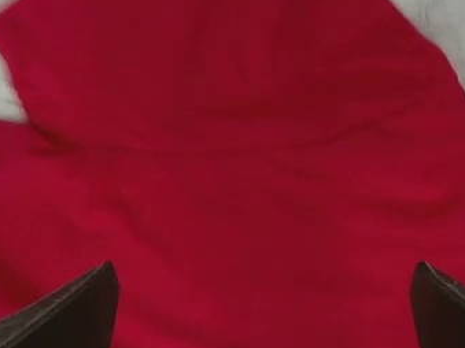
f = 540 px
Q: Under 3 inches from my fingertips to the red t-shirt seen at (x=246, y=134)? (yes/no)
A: No
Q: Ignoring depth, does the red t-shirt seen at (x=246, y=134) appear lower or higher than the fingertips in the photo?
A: Higher
